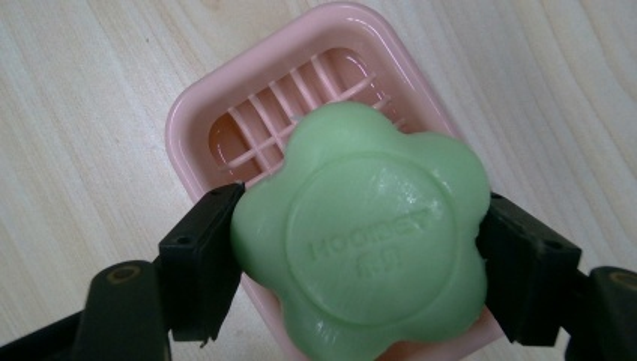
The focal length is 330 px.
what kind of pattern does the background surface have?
It has a pale wood-grain pattern.
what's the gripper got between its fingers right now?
It has a green flower-shaped bar of soap between its fingers.
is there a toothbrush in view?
No, there's no toothbrush in view.
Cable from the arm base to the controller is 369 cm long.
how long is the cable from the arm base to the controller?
369 cm
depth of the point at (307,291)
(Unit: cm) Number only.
7.0
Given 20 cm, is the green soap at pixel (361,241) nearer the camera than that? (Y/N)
Y.
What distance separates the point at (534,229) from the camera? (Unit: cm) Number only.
7.0
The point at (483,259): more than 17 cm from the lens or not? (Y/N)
N.
